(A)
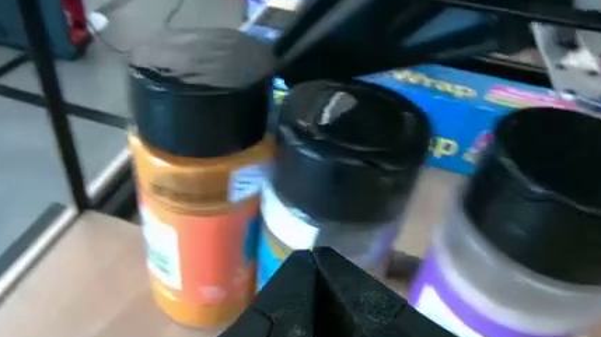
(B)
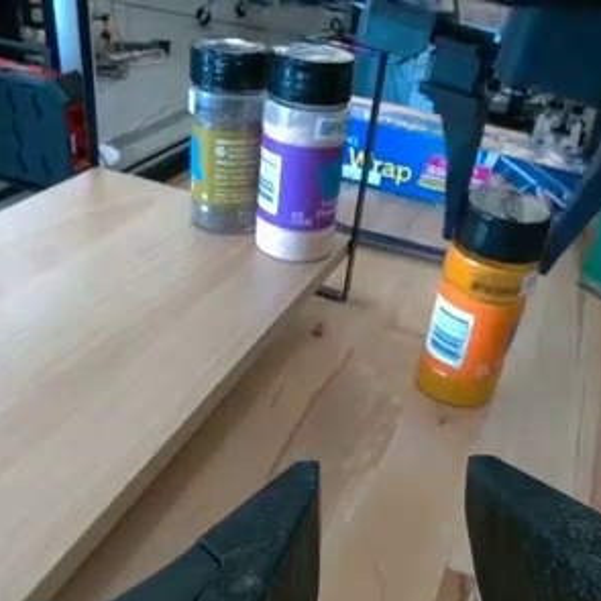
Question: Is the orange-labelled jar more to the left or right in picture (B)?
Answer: right

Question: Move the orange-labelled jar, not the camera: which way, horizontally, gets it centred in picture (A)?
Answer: right

